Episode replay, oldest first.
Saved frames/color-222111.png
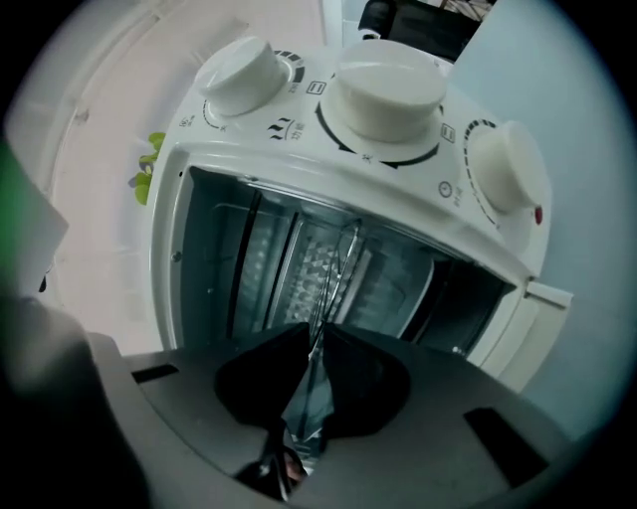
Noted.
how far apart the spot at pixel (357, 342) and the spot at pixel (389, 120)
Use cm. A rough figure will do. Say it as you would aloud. Ten centimetres.
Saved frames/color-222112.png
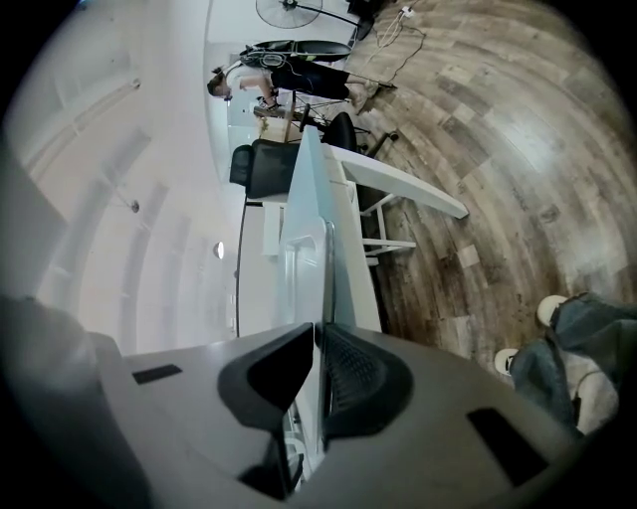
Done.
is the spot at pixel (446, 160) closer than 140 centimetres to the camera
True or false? True.
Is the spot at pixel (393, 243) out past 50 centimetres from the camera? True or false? True.
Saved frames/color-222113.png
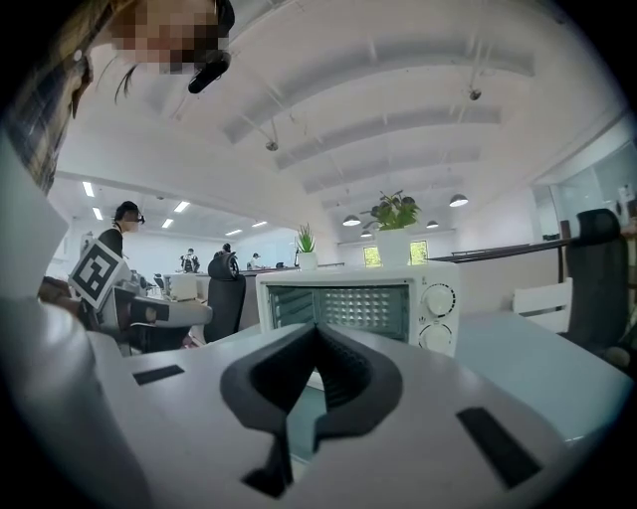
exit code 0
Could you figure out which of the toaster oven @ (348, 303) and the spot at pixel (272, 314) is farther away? The toaster oven @ (348, 303).
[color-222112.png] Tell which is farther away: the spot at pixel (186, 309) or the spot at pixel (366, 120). The spot at pixel (186, 309).
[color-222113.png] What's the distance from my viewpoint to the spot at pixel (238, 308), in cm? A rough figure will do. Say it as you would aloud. Sixty-nine centimetres.
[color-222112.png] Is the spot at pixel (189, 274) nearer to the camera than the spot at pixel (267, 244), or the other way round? The spot at pixel (267, 244).
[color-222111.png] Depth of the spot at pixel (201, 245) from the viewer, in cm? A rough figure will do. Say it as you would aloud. Nine centimetres.
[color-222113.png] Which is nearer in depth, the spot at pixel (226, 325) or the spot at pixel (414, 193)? The spot at pixel (226, 325).
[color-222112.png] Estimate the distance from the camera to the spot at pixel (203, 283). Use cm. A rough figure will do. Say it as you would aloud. Four hundred three centimetres.
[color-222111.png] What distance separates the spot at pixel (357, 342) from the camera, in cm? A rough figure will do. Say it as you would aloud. Seven centimetres.
